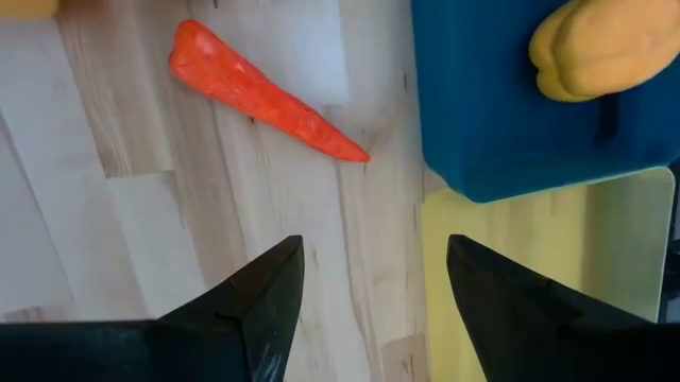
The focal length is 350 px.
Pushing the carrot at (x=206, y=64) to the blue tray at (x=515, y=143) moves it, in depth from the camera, farther
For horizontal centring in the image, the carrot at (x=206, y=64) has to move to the right.
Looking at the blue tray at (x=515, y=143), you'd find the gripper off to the left in this shot.
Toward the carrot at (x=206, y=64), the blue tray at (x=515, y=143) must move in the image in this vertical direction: up.
